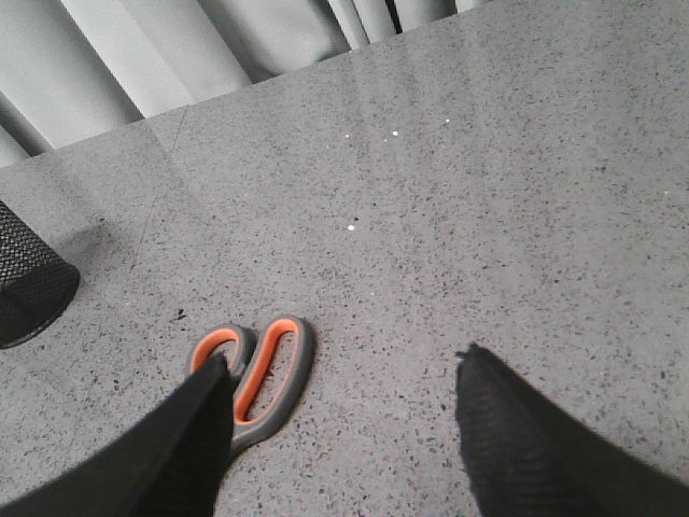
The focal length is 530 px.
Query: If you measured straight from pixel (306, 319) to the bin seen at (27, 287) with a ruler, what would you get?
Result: approximately 23 cm
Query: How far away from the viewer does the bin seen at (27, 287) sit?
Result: approximately 39 cm
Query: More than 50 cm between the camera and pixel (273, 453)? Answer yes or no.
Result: no
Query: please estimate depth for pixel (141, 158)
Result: approximately 52 cm
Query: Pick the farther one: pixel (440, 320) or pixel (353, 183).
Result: pixel (353, 183)
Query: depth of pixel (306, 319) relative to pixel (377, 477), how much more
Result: approximately 8 cm
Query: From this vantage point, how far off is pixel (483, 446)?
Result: approximately 10 cm
